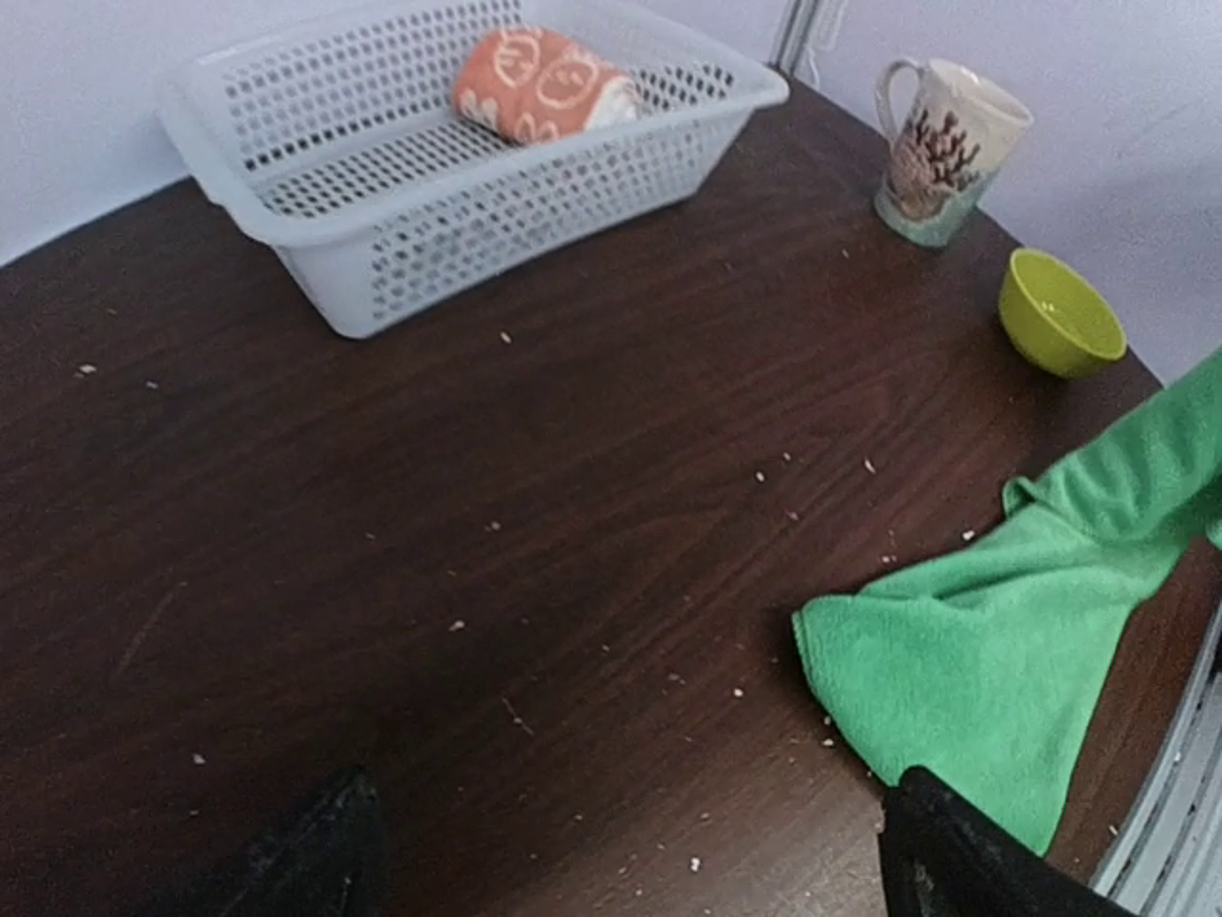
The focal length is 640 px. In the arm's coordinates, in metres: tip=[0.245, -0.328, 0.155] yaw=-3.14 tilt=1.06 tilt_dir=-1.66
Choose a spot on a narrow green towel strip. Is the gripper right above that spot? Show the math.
Narrow green towel strip: at (965, 667)
Where the gripper would land: (566, 848)
Error right in the image ~ 0.169 m
Error up in the image ~ 0.069 m
Image right, in the arm's axes = (cos(yaw), sin(yaw)) = (cos(-3.14), sin(-3.14)) = (-1.000, -0.002)
Image up, in the arm's axes = (-sin(yaw), cos(yaw)) = (0.002, -1.000)
Move = error right * image right + error up * image up = 0.169 * (-1.000, -0.002) + 0.069 * (0.002, -1.000) = (-0.169, -0.069) m
Goal = tip + move = (0.245, -0.328) + (-0.169, -0.069) = (0.076, -0.397) m
Length of the move = sqrt((-0.169)**2 + (-0.069)**2) = 0.183 m
Lined up (within 0.02 m)? 0.183 >= 0.02, so no
